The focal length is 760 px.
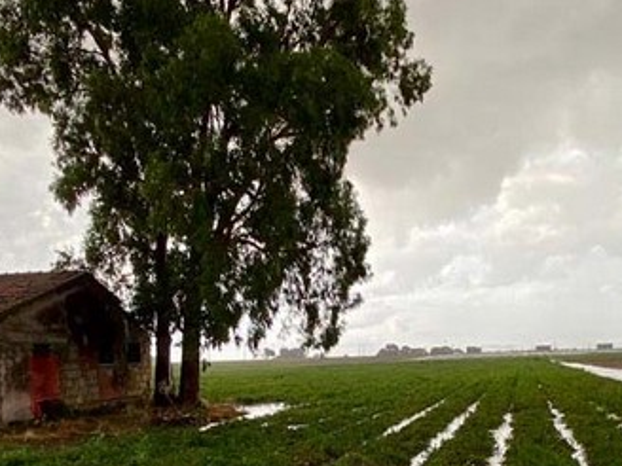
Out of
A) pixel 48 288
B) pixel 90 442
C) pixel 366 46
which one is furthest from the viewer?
pixel 366 46

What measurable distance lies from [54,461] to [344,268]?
14.8 meters

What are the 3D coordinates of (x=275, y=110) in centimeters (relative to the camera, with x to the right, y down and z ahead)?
(-118, -386, 2474)

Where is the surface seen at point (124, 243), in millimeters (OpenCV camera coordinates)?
(-6640, 386, 26648)

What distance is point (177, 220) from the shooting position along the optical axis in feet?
77.1

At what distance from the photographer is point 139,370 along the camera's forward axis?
29.9m

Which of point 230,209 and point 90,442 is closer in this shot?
point 90,442

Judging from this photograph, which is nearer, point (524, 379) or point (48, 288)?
point (48, 288)

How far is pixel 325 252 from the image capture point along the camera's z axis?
27940 mm

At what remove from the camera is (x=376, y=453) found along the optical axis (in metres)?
16.8

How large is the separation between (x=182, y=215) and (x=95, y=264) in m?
5.30

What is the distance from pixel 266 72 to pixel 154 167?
464 cm

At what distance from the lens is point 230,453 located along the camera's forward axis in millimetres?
16541

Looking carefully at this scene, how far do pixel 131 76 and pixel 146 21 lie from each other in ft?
7.30

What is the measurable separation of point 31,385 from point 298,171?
1114 cm

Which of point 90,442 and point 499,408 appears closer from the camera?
point 90,442

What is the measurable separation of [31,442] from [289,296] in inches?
422

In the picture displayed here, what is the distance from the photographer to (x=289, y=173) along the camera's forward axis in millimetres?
25993

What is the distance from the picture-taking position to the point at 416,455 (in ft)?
58.4

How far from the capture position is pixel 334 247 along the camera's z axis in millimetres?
28040

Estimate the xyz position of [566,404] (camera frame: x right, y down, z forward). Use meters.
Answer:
(10.09, 6.87, 30.35)

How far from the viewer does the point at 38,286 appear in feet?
79.5

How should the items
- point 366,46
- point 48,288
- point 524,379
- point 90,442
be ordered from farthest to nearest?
point 524,379 → point 366,46 → point 48,288 → point 90,442
